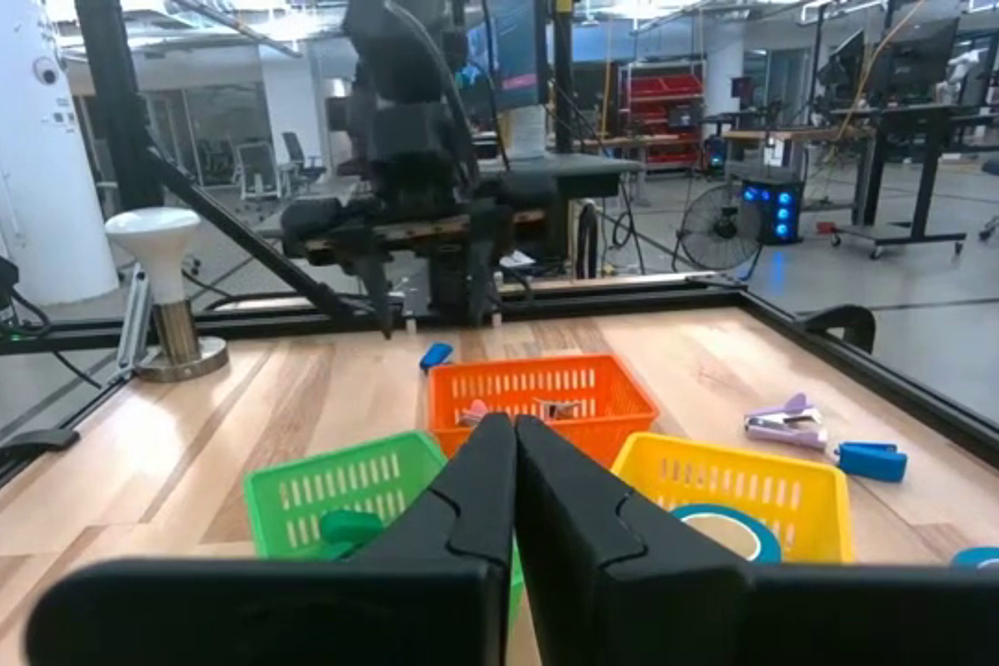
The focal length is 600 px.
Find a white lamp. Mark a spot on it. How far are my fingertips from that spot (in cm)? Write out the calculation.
Where the fingertips would meet: at (514, 438), depth ≈ 10.9 cm
White lamp: at (152, 232), depth ≈ 59.6 cm
Ahead = object depth - fingertip depth = 59.6 - 10.9 = 48.7 cm
Right of the fingertips ≈ -31.4 cm
Down from the fingertips ≈ -12.3 cm
Distance = √(ahead² + right² + down²) = √(48.7² + (-31.4)² + (-12.3)²) = 59.2 cm
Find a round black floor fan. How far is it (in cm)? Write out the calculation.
Position in the image: (720, 243)
Opposite edges: (681, 224), (758, 235)
Apparent size = √((758 - 681)² + (235 - 224)²) = 78 px
True size ≈ 46.5 cm
Depth = focal length · true size / apparent size = 600 · 46.5 / 78 = 357.7 cm
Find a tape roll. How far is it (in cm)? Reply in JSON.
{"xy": [724, 524], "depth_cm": 33.0}
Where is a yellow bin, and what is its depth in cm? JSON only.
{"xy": [790, 491], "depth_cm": 32.8}
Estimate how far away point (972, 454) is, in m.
0.421
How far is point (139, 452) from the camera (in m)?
0.502
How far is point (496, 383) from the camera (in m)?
0.488
